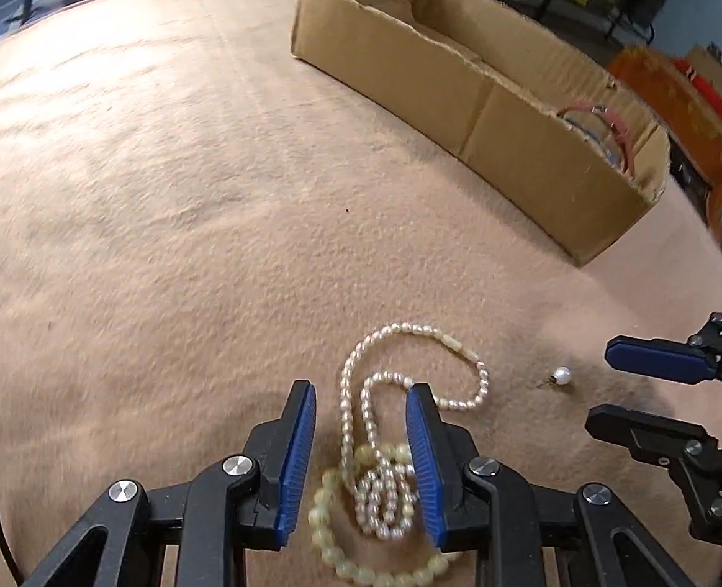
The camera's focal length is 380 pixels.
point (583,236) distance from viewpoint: 189 mm
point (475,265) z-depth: 185 mm
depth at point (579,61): 247 mm
